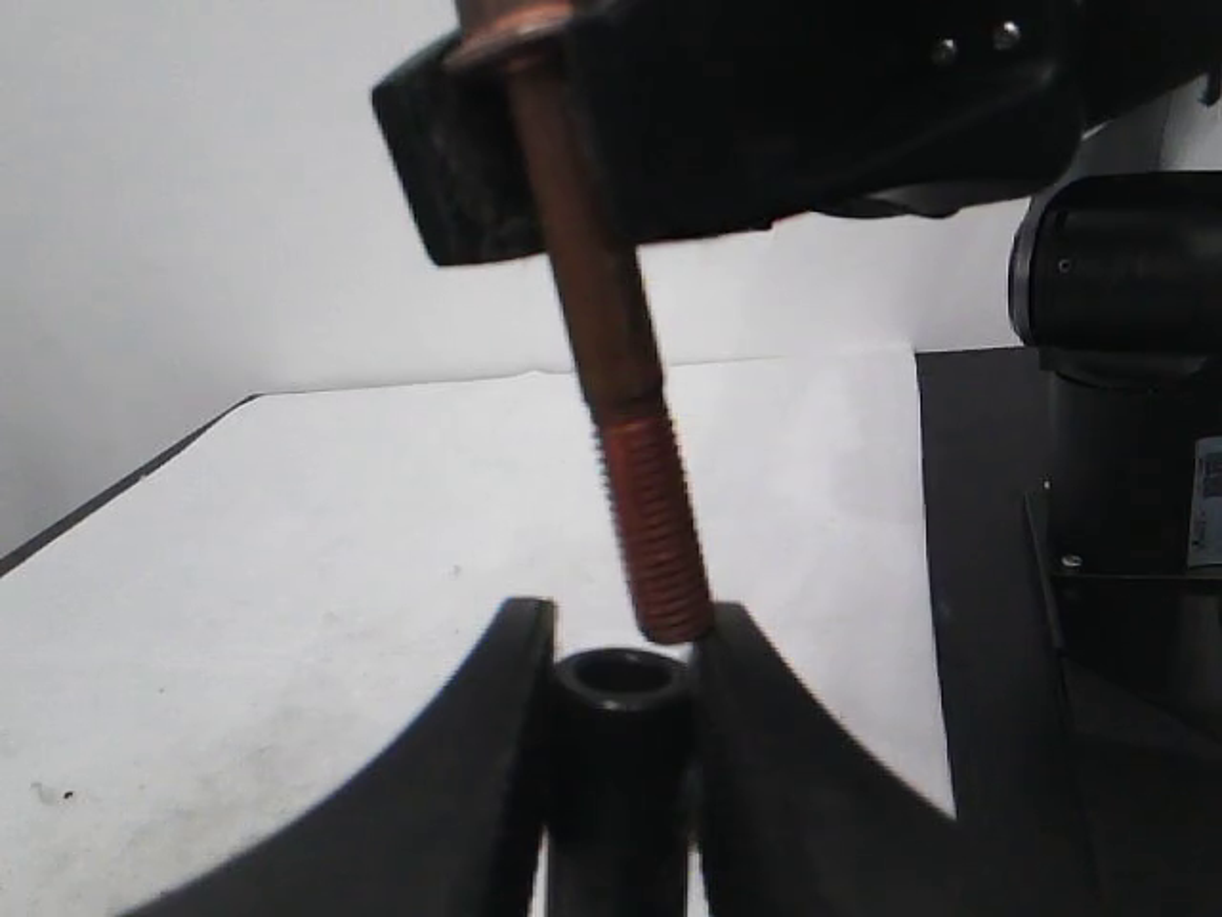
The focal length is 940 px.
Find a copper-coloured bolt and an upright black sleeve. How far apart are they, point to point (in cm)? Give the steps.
Copper-coloured bolt: at (602, 325), depth ≈ 10.1 cm
Upright black sleeve: at (621, 755), depth ≈ 10.1 cm
Gap across the image ≈ 4.6 cm
Depth gap = 10.1 - 10.1 = 0.0 cm
Total distance = √(gap across the image² + depth gap²) = √(4.6² + 0.0²) = 4.6 cm
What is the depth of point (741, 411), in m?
0.675
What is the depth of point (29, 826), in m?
0.405
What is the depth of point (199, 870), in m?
0.365
